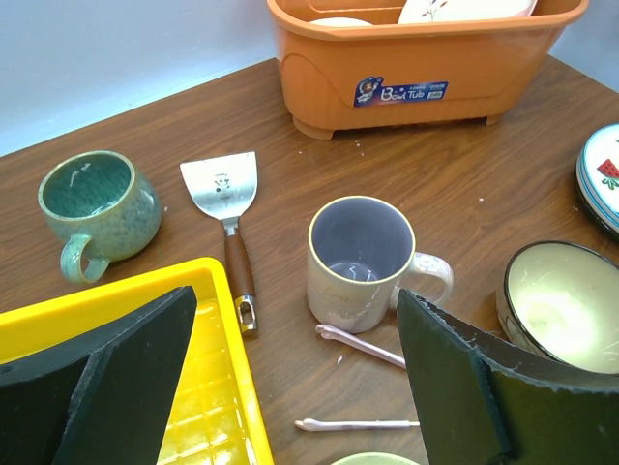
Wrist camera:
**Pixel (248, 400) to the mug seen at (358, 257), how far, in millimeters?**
It comes to 177 mm.

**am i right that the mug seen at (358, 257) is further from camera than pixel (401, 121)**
No.

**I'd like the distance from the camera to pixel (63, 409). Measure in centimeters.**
I'd say 6.9 cm.

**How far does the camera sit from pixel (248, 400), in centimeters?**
Close to 28.1 cm.

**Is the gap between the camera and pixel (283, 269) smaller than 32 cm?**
No.

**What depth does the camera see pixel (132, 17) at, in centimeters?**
Close to 51.0 cm.

